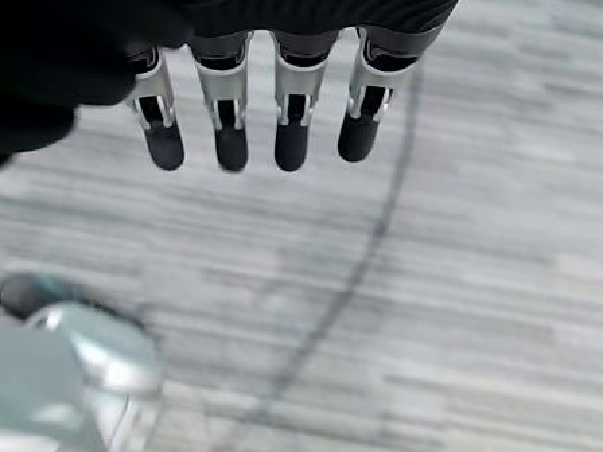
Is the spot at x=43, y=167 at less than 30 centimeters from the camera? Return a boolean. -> False
